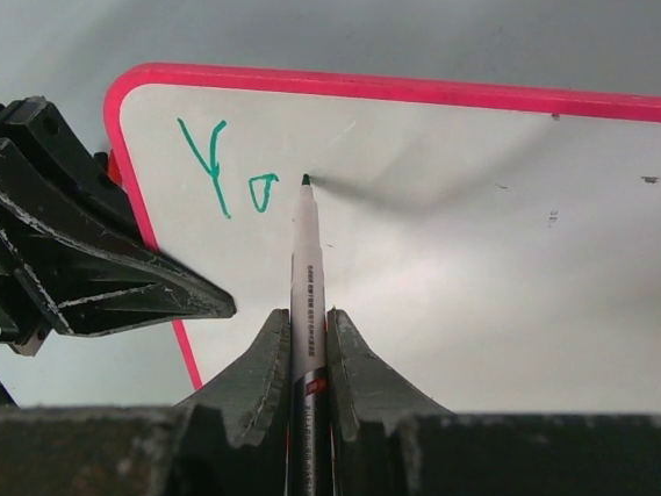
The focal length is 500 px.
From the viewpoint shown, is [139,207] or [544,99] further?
[139,207]

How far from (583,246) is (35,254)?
0.218 m

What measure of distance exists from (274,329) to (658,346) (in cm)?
16.5

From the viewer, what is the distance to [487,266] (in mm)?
195

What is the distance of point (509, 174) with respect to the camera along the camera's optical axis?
167 mm

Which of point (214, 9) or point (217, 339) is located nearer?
point (217, 339)

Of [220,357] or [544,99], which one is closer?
[544,99]

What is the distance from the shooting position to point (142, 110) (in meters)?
0.179

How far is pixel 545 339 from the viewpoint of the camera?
0.213 meters

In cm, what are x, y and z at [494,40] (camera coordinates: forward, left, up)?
(39.8, -12.8, 16.2)

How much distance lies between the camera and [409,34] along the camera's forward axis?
1.343 feet

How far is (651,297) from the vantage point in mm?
188

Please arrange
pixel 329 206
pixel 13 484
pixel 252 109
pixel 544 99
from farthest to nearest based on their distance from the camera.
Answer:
1. pixel 329 206
2. pixel 252 109
3. pixel 544 99
4. pixel 13 484

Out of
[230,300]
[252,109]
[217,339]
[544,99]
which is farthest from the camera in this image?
[217,339]

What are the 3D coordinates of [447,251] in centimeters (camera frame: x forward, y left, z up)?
(19.4, -4.5, -0.1)

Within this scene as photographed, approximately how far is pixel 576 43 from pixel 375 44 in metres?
0.153

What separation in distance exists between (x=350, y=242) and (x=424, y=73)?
25.0 cm

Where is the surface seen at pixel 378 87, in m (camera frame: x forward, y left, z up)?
(0.156, -0.014, 0.049)

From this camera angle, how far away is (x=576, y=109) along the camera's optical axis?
149 millimetres

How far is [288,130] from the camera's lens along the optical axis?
6.83 inches

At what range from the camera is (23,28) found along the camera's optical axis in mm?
466

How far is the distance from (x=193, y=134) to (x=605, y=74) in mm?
335
